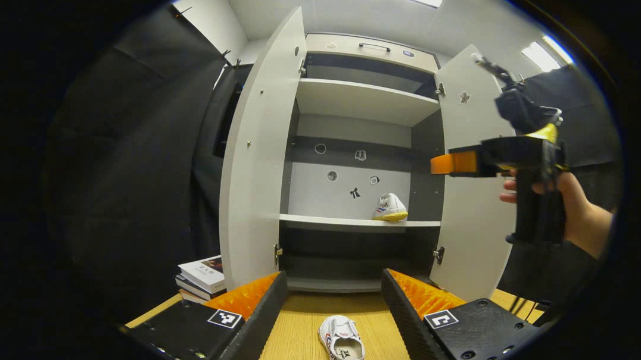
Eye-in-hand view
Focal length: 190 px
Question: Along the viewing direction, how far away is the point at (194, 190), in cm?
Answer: 87.4

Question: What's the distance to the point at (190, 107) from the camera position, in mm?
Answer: 806

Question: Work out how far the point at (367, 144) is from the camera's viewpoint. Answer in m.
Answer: 0.712

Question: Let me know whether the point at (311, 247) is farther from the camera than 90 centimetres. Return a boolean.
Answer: False

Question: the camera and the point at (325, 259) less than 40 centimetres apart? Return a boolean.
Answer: False

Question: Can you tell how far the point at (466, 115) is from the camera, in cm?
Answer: 35.2

